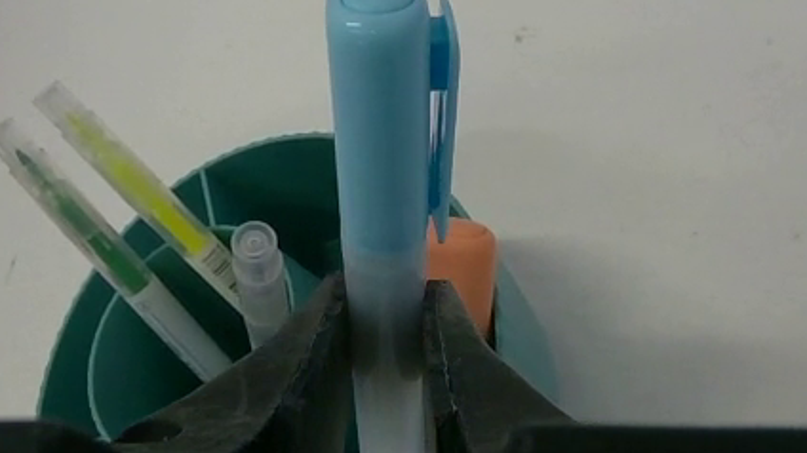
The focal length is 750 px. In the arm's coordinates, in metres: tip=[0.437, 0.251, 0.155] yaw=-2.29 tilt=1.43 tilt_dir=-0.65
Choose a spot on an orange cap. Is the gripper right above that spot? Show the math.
Orange cap: at (465, 257)
Going straight down, the gripper lands at: (562, 447)
Error right in the image ≈ 0.009 m, after correcting for the viewing angle (in raw pixels, the point is left of the landing spot)
Error up in the image ≈ 0.019 m
Image right, in the arm's axes = (cos(yaw), sin(yaw)) = (cos(-2.29), sin(-2.29)) = (-0.659, -0.752)
Image up, in the arm's axes = (-sin(yaw), cos(yaw)) = (0.752, -0.659)
Move = error right × image right + error up × image up = 0.009 × (-0.659, -0.752) + 0.019 × (0.752, -0.659) = (0.008, -0.019) m
New position = tip + move = (0.437, 0.251) + (0.008, -0.019) = (0.445, 0.232) m
Distance to move = √(0.008² + (-0.019)²) = 0.021 m
Lined up (within 0.02 m)? 0.021 ≥ 0.02, so no
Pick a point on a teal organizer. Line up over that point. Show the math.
Teal organizer: at (109, 375)
Going straight down, the gripper lands at: (562, 447)
Error right in the image ≈ -0.089 m
Error up in the image ≈ 0.001 m
Image right, in the arm's axes = (cos(yaw), sin(yaw)) = (cos(-2.29), sin(-2.29)) = (-0.659, -0.752)
Image up, in the arm's axes = (-sin(yaw), cos(yaw)) = (0.752, -0.659)
Move = error right × image right + error up × image up = -0.089 × (-0.659, -0.752) + 0.001 × (0.752, -0.659) = (0.059, 0.066) m
New position = tip + move = (0.437, 0.251) + (0.059, 0.066) = (0.496, 0.317) m
Distance to move = √(0.059² + 0.066²) = 0.089 m
Lined up already (within 0.02 m)? 0.089 ≥ 0.02, so no
